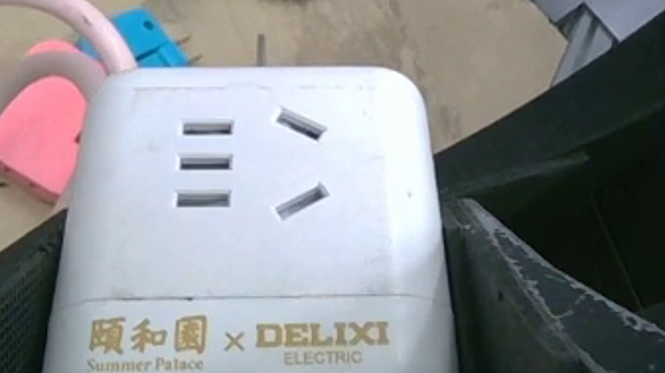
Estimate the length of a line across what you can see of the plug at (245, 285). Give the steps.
Real size: about 5.4 cm
Edges: (58, 288), (447, 283)
Size in the image = sqrt((447 - 58)^2 + (288 - 283)^2) = 389 px
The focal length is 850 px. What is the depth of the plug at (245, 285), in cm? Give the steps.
Distance from the camera = focal length * real size / size in the image = 850 * 5.4 / 389 = 11.8 cm
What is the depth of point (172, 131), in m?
0.13
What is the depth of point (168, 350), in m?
0.11
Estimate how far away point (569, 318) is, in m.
0.09
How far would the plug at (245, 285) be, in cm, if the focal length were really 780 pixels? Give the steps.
Distance from the camera = focal length * real size / size in the image = 780 * 5.4 / 389 = 10.8 cm
